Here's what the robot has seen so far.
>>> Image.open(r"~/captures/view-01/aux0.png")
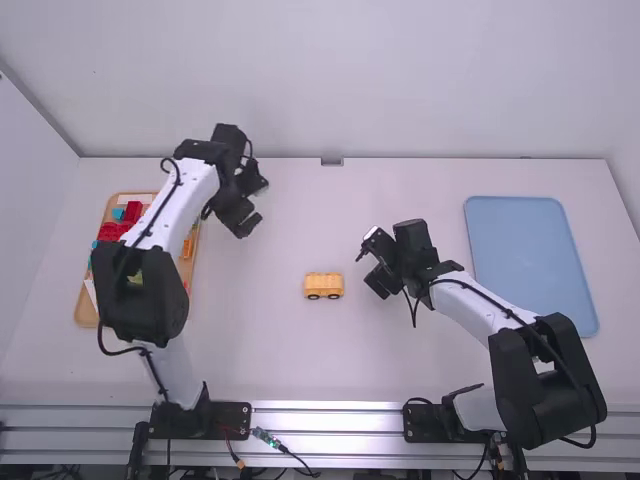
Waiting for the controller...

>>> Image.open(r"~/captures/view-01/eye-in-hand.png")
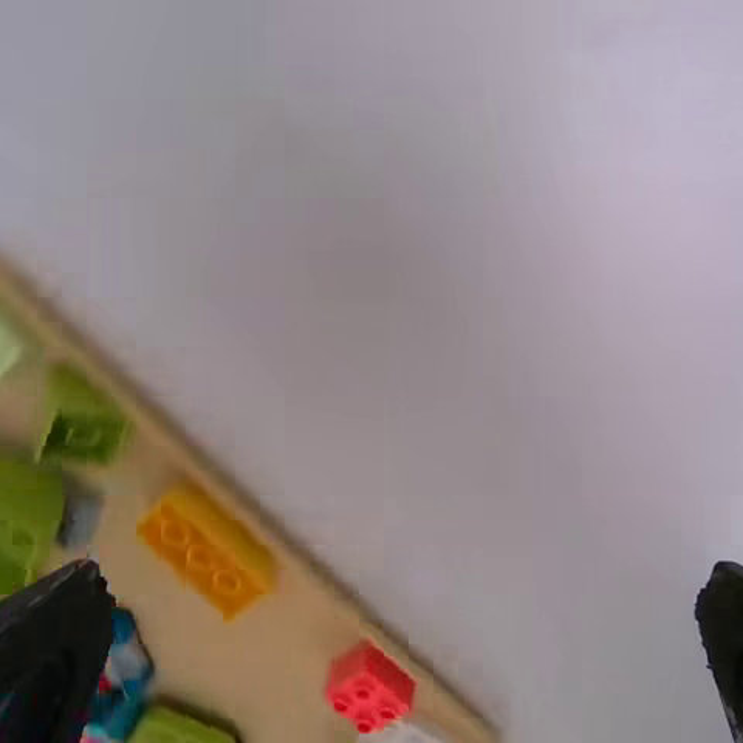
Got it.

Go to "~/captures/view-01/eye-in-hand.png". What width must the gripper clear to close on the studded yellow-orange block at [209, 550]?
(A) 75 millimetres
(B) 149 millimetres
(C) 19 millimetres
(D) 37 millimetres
(D)
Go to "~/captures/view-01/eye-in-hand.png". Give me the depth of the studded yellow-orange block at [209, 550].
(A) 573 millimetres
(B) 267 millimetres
(B)
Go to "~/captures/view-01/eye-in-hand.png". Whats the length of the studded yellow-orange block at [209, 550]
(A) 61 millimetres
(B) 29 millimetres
(A)
